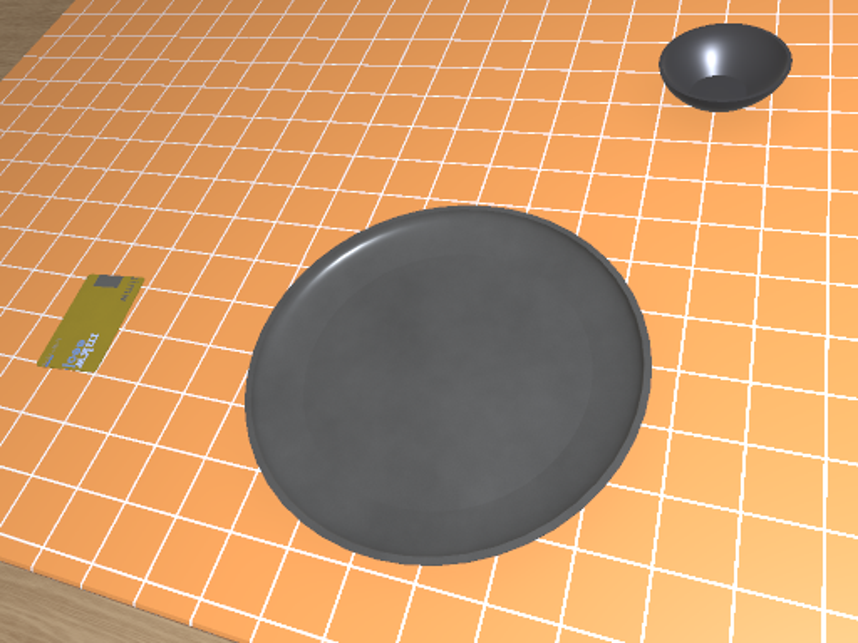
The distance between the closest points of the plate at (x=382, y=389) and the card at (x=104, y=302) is 13.0cm.
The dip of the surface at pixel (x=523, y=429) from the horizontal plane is 0°.
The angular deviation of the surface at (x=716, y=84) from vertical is 89°.
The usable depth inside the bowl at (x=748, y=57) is 2.8cm.
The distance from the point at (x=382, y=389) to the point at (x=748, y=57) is 37.8cm.
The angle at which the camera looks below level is 54°.
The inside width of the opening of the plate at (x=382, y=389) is 24.4cm.
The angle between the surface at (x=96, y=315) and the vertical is 90°.
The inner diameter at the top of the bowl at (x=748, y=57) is 8.5cm.
